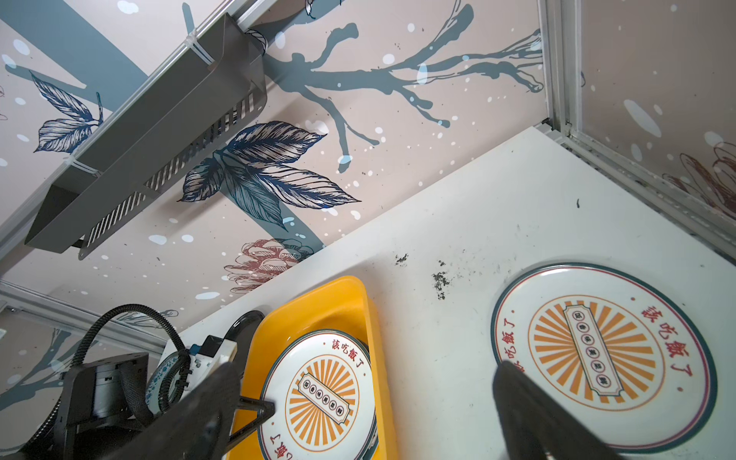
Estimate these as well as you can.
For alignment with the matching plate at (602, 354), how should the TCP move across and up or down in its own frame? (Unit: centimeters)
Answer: Right 25.3 cm, then down 15.1 cm
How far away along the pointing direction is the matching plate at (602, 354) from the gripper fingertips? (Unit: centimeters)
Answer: 13.1 cm
